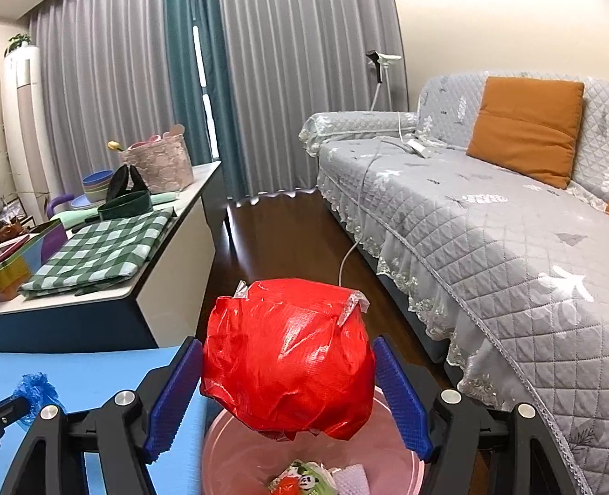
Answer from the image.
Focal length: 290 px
Q: which is deeper the point at <123, 206> or the point at <92, 304>
Use a full sentence.
A: From the camera's viewpoint, the farther of the point at <123, 206> and the point at <92, 304> is the point at <123, 206>.
Q: How far from the camera would you say the point at <378, 211> is, in centimetres? Use a full sentence.
A: The distance from the camera to the point at <378, 211> is 81.7 centimetres.
Q: How far into the scene is the point at <348, 281>, counting from the camera, in centimetres? Use a full sentence.
A: From the viewpoint of this photo, the point at <348, 281> is 102.7 centimetres away.
